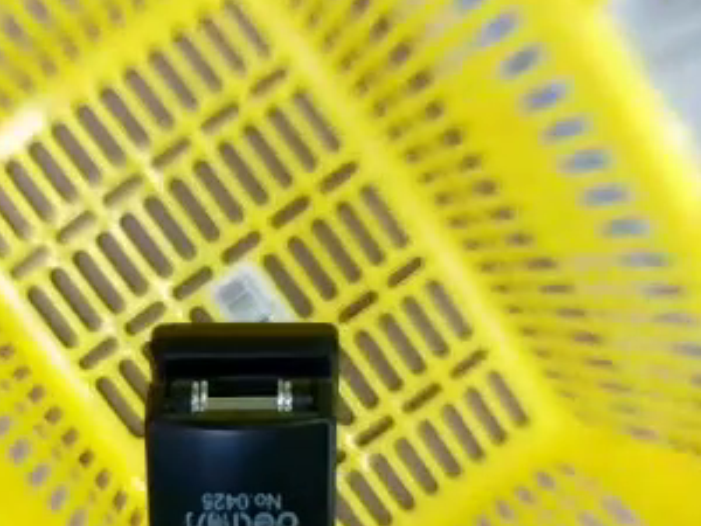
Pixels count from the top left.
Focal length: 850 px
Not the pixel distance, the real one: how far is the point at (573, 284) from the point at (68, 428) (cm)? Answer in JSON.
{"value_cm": 22.4}
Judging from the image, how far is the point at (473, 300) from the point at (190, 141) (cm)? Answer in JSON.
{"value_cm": 15.0}
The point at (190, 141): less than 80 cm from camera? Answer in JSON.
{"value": true}
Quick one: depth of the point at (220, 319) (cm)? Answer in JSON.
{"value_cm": 38.0}
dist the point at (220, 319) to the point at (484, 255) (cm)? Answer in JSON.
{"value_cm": 12.2}
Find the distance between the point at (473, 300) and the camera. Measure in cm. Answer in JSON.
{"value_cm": 40.0}
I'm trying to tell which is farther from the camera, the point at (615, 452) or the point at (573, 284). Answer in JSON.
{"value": "point at (615, 452)"}
